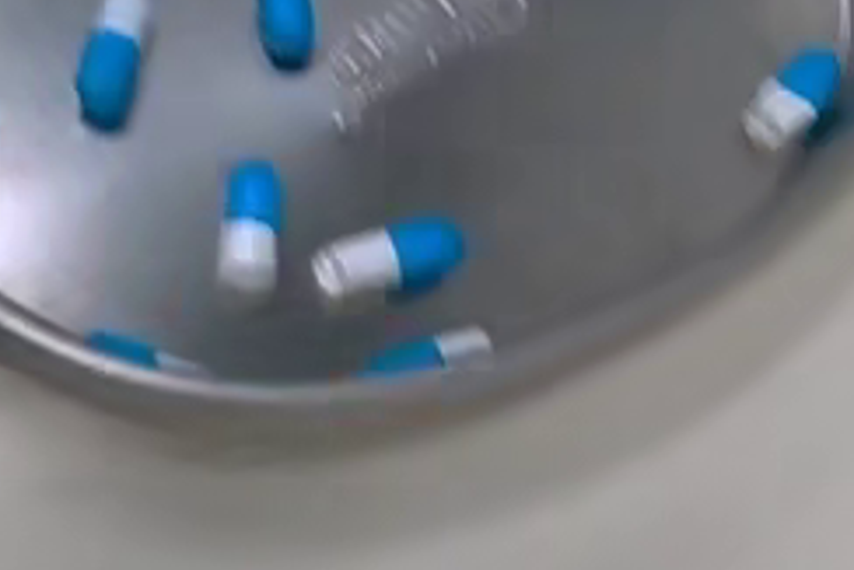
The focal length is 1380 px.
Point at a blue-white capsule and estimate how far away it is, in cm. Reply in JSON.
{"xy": [792, 103], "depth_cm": 21.0}
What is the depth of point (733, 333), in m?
0.203
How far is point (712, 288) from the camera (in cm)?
17.9
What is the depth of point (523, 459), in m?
0.189
